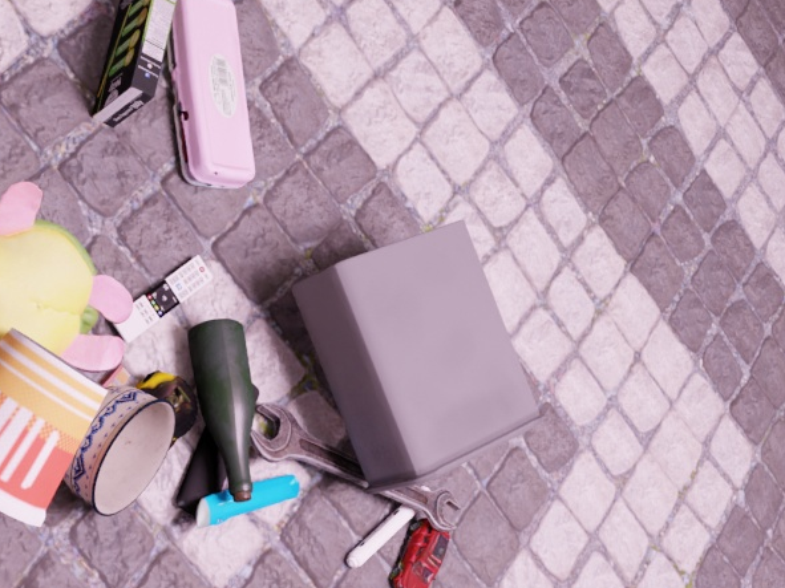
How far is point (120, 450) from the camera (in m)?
1.040
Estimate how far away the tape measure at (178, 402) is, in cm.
114.0
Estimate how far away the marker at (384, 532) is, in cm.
128.0
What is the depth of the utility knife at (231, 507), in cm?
117.9
